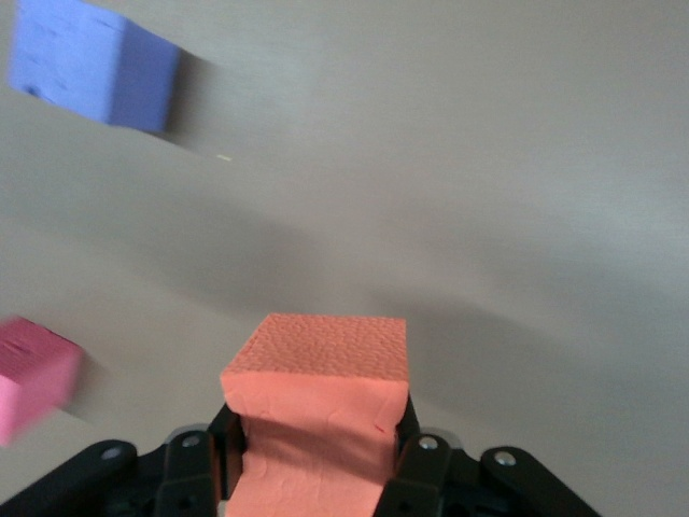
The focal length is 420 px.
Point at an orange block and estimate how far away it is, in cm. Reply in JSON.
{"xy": [317, 385], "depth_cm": 13.0}
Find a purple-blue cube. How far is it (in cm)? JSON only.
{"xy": [82, 58], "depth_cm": 22.6}
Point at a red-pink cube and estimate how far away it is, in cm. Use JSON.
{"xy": [39, 361], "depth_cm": 31.4}
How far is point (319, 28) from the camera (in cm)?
26.0
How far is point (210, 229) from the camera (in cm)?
30.2
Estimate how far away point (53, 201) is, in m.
0.314
